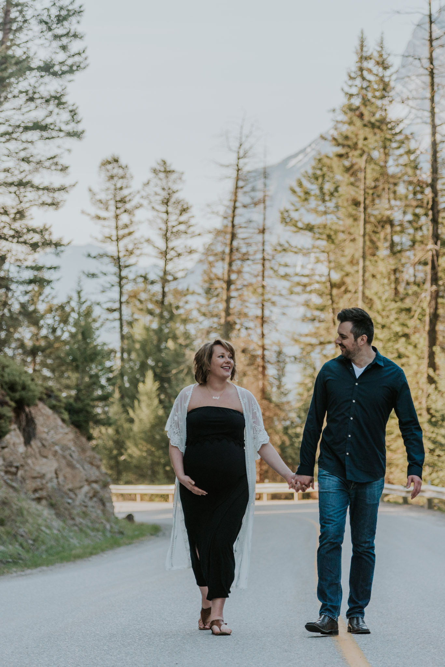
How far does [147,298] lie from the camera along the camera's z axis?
181 feet

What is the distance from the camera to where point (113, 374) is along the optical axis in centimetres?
3981

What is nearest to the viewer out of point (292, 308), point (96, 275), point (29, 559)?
point (29, 559)

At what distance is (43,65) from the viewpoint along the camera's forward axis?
73.4 feet

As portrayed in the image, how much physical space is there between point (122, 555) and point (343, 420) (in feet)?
30.0

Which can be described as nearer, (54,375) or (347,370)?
(347,370)

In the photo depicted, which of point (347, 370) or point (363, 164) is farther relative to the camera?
point (363, 164)

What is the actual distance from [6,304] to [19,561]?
12.4 m

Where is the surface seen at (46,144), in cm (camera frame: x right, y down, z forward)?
(-564, -605, 2309)

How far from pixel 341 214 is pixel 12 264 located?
22.9m

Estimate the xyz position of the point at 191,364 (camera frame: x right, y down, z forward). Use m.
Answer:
(-1.66, 1.65, 38.69)

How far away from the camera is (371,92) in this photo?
40.7m

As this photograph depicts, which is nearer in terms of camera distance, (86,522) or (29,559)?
(29,559)

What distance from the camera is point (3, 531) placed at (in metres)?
11.9

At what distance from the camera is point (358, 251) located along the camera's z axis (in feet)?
120

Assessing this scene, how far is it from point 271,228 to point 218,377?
3690 cm

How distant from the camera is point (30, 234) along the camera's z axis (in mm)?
22781

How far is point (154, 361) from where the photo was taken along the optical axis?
170ft

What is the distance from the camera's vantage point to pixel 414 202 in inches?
1153

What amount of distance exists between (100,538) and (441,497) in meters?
9.73

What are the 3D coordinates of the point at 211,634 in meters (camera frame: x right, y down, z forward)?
(-0.08, 2.12, 5.08)

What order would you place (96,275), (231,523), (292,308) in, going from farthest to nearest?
(96,275) → (292,308) → (231,523)

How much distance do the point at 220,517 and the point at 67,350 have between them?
65.5 feet
